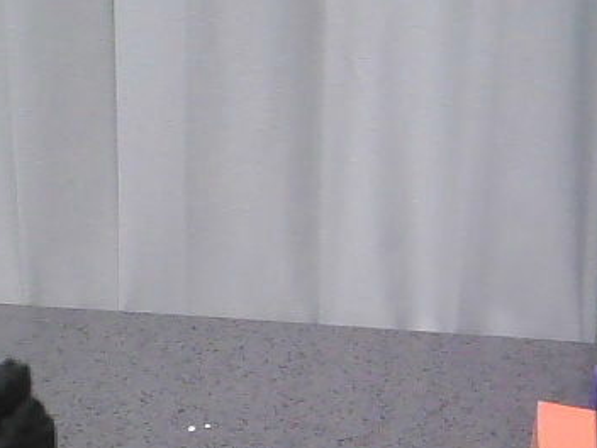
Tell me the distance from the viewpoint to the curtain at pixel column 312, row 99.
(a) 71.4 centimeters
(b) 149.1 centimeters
a
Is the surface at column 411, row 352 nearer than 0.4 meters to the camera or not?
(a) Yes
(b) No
b
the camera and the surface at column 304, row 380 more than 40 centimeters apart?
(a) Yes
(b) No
a
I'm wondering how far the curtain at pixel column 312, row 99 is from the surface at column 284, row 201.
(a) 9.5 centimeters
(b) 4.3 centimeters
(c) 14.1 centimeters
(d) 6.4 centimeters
a
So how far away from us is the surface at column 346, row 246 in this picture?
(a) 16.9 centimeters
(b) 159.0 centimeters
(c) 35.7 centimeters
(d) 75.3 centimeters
d
